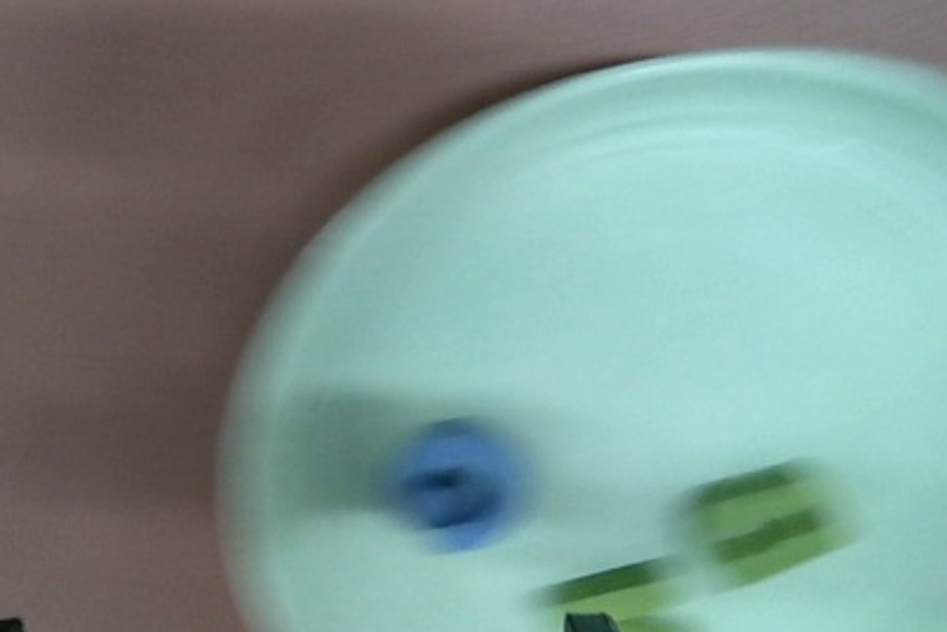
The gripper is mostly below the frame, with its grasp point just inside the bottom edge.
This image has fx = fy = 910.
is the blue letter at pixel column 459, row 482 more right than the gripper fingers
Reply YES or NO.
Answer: YES
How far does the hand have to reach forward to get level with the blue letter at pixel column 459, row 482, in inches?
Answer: 2.1
